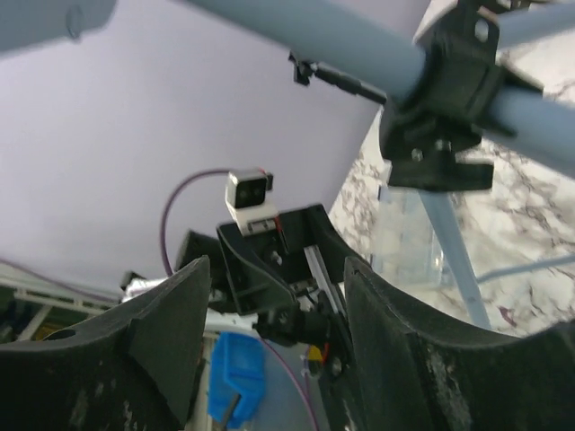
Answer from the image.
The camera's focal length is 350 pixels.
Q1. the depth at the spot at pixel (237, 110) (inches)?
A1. approx. 30.1 inches

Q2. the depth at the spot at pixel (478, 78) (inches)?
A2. approx. 4.1 inches

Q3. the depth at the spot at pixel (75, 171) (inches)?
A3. approx. 30.2 inches

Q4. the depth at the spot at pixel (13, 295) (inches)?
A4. approx. 96.8 inches

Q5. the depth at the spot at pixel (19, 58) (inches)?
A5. approx. 26.2 inches

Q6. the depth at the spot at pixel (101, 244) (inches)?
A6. approx. 33.5 inches

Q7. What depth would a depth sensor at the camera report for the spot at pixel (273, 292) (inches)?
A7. approx. 13.0 inches

